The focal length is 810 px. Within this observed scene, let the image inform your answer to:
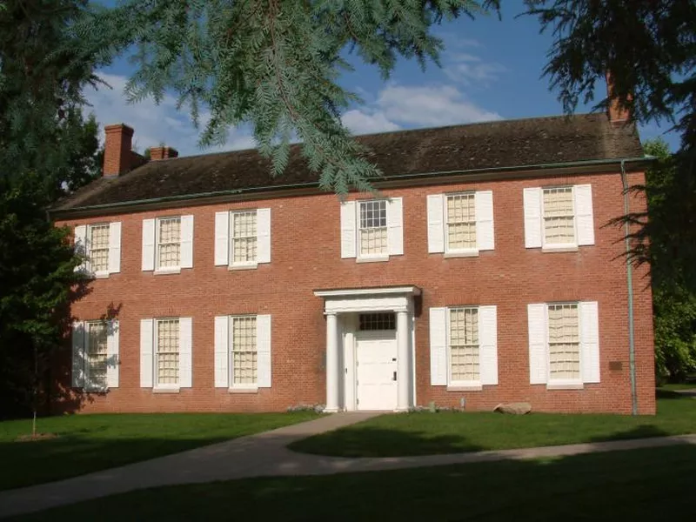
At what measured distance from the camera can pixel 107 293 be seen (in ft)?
79.7

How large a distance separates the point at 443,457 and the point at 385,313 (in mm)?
9094

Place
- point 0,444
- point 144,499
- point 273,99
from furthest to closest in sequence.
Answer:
point 0,444, point 144,499, point 273,99

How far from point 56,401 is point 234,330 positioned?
21.0ft

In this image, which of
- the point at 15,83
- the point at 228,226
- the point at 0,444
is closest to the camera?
the point at 15,83

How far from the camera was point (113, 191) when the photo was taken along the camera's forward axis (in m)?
25.5

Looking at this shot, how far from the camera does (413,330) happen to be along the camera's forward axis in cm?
2084

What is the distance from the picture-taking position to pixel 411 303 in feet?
68.1

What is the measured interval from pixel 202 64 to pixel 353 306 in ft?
51.2

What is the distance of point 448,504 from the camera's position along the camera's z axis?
8.59m

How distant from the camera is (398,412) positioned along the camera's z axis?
19.9 metres

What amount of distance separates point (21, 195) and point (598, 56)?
753 inches

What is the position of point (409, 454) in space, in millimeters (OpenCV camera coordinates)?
(988, 3119, 13055)

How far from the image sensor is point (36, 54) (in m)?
6.69

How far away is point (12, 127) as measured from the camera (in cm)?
628

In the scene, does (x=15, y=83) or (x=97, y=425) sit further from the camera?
(x=97, y=425)

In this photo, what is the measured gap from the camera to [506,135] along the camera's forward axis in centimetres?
2281

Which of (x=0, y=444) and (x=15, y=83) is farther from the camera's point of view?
(x=0, y=444)

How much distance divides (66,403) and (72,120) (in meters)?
19.5

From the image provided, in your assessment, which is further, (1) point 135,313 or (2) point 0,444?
(1) point 135,313

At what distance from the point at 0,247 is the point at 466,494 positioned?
1843cm

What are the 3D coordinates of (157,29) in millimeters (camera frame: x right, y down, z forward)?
(-1246, -1513, 5285)

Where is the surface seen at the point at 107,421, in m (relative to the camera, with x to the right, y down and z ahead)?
(-6.00, 4.00, 20.20)
